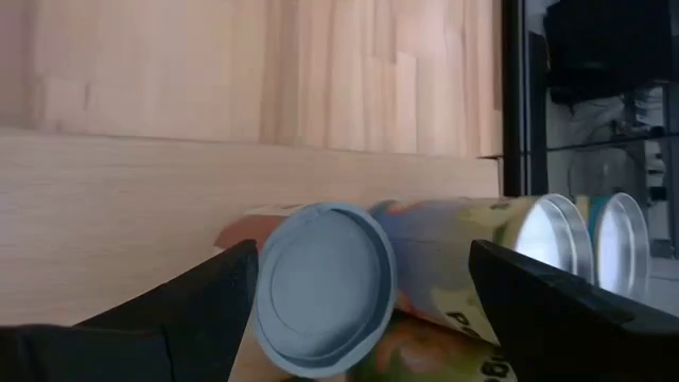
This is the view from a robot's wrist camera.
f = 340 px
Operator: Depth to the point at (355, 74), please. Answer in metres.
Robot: 0.274
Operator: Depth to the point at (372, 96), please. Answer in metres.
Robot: 0.283
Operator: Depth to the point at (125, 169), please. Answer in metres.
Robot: 0.149
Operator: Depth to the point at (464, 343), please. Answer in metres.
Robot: 0.160
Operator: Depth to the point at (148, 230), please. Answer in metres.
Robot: 0.153
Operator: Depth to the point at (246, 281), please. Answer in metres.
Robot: 0.094
